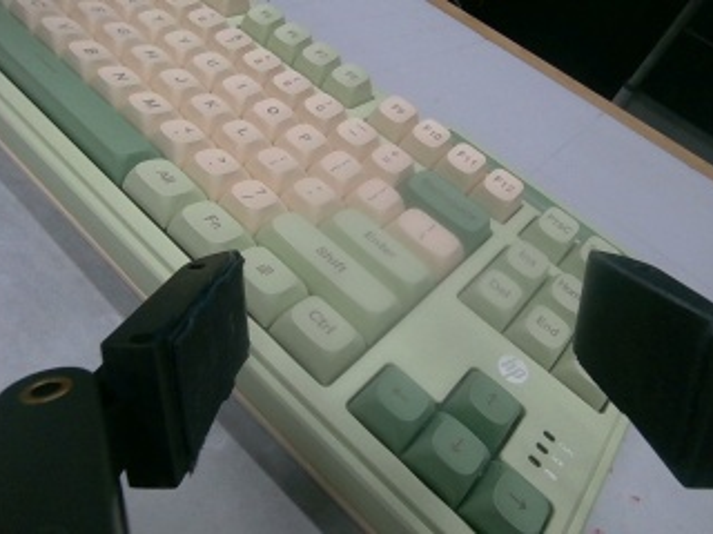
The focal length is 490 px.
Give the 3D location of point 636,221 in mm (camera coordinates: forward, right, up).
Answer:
(286, 169, 28)

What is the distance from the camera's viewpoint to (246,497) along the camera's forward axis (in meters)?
0.128

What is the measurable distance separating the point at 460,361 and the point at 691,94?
1.625 m

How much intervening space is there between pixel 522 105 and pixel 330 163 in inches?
8.91

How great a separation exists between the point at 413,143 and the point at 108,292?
0.128 meters

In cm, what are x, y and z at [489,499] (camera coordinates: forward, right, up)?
(11.7, 3.2, -5.7)

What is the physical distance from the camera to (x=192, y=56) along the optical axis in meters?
0.208

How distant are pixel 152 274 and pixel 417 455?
3.56 inches

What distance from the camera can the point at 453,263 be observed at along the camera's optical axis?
0.555ft

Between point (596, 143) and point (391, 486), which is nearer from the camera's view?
point (391, 486)

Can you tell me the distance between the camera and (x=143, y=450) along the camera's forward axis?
0.224 ft

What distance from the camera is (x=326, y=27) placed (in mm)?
339

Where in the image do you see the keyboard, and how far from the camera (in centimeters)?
[270,143], 18.4 centimeters

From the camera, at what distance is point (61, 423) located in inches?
2.32

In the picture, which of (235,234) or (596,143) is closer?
(235,234)

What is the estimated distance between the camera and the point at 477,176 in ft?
0.645

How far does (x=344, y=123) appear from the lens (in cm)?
19.6

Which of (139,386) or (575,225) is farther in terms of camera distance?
(575,225)
